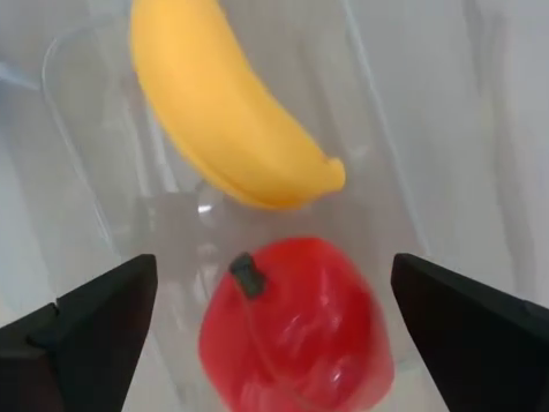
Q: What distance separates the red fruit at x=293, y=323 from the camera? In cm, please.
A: 9.1 cm
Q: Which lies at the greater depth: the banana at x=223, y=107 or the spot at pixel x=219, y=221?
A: the spot at pixel x=219, y=221
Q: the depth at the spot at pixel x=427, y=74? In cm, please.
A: 13.7 cm
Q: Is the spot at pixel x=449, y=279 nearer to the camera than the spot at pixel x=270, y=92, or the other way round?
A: the spot at pixel x=449, y=279
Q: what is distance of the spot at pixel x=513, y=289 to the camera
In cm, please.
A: 14.8 cm
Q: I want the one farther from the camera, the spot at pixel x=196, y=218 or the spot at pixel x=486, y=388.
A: the spot at pixel x=196, y=218
